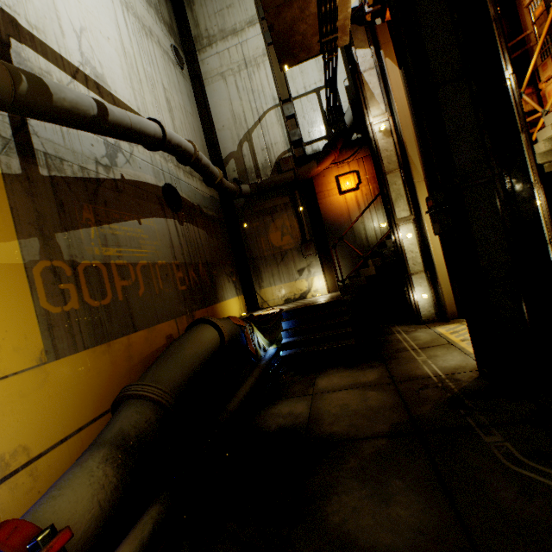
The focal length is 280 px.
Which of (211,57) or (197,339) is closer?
(197,339)

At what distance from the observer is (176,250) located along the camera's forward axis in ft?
24.5

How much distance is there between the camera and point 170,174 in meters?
8.12

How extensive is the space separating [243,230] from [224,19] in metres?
8.72

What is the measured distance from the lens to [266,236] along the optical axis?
11477mm

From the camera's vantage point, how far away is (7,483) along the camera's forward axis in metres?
3.05

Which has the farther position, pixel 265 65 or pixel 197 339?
pixel 265 65

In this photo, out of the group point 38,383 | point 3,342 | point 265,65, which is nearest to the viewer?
point 3,342

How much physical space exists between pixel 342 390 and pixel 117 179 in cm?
630

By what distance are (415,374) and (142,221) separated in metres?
6.55

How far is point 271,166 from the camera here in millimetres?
11289

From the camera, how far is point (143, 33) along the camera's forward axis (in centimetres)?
862

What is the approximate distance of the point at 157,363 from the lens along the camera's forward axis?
4.40 metres

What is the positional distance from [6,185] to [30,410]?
2.99 metres

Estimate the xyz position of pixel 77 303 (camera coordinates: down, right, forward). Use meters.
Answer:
(0.43, -3.13, 4.35)

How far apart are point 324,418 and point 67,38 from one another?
8.61 meters

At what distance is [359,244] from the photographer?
35.1 feet

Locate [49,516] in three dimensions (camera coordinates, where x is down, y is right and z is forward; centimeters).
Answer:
(212, -200, 244)

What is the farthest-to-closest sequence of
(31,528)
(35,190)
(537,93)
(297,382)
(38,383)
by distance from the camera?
(537,93), (297,382), (35,190), (38,383), (31,528)

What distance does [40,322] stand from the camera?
3764 millimetres

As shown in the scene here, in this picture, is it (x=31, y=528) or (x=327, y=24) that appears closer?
(x=31, y=528)

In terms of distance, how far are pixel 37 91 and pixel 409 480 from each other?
233 inches

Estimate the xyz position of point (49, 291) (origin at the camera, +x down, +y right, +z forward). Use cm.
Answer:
(22, -327, 398)
